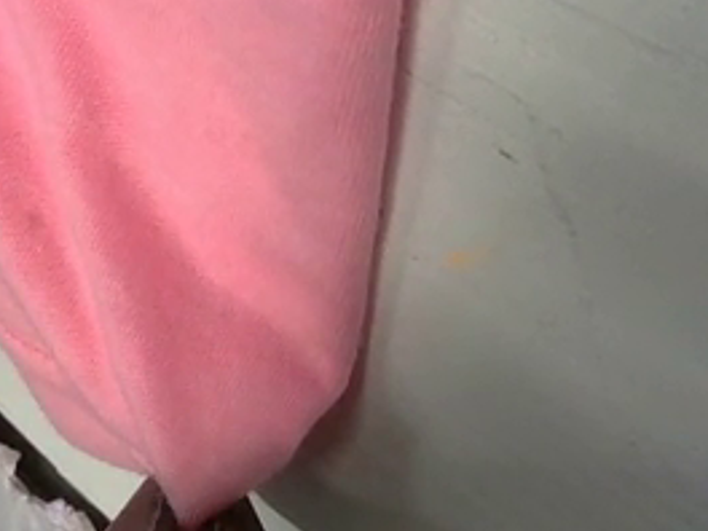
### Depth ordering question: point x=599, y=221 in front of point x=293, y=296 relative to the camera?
yes

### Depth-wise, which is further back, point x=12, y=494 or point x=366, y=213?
point x=12, y=494

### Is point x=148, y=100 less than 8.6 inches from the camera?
yes

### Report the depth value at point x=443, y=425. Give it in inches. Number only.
4.6

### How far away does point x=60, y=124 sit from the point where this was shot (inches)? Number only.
4.8

